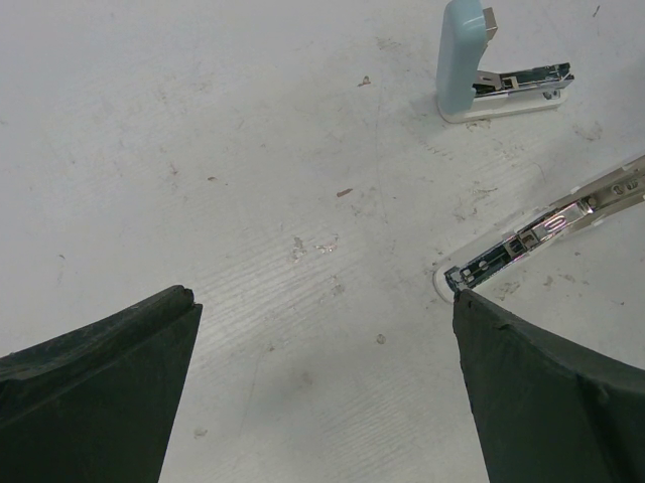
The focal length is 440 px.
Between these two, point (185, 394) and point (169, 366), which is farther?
point (185, 394)

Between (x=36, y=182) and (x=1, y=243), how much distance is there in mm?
48

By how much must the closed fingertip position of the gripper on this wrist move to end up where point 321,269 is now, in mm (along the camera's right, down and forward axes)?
(0, 1, 166)

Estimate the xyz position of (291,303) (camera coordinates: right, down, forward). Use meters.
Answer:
(-0.022, 0.044, 0.310)

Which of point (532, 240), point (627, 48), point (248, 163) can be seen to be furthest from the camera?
point (627, 48)

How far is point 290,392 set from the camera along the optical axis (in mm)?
299

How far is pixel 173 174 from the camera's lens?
322 mm

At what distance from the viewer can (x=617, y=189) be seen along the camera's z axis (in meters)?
0.257

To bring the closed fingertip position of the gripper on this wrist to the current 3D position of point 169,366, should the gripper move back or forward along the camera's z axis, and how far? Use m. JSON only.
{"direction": "back", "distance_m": 0.024}

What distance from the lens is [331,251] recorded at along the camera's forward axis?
0.318 meters

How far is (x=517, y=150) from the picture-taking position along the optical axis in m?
0.340

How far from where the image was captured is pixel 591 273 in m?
0.325

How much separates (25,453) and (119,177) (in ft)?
0.919

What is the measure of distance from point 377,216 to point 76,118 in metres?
0.234

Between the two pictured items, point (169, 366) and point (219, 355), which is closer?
point (169, 366)

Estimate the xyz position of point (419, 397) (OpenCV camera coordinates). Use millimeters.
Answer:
(68, 110, 302)

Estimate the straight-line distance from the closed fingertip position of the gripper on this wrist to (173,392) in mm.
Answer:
55

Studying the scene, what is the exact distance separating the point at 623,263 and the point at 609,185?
0.101 metres

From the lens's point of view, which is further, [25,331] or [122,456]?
[25,331]

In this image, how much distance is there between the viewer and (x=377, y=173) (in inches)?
13.02

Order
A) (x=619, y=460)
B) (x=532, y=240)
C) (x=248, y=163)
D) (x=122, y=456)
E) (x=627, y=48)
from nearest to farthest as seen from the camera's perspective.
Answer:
(x=619, y=460), (x=122, y=456), (x=532, y=240), (x=248, y=163), (x=627, y=48)

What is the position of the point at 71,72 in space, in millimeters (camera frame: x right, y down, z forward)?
(-188, -126, 332)

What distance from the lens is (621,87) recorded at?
356 millimetres

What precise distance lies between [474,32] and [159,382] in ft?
0.728

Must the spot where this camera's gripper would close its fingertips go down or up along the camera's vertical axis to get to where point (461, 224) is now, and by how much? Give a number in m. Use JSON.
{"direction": "up", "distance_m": 0.031}

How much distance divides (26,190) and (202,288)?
0.143 meters

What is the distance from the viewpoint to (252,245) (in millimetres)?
316
